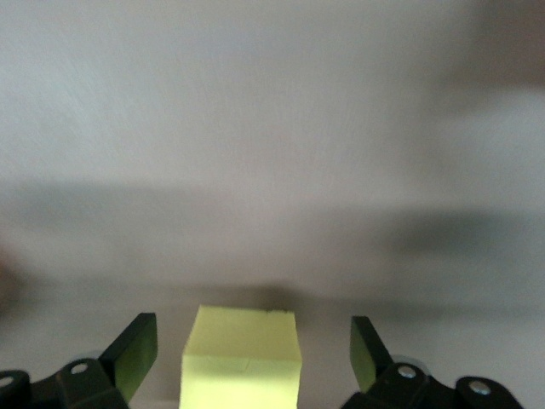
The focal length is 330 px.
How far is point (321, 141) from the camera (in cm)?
21.3
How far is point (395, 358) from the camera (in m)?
0.235
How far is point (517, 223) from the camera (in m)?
0.228
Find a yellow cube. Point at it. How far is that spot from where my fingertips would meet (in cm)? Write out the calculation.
Where the fingertips would meet: pixel (254, 333), depth ≈ 16.4 cm
Yellow cube: pixel (242, 355), depth ≈ 17.2 cm
Forward = object depth − fingertip depth = 17.2 − 16.4 = 0.8 cm
Right of the fingertips ≈ -0.7 cm
Down from the fingertips ≈ 1.5 cm
Straight-line distance = √(forward² + right² + down²) = √(0.8² + (-0.7)² + 1.5²) = 1.8 cm
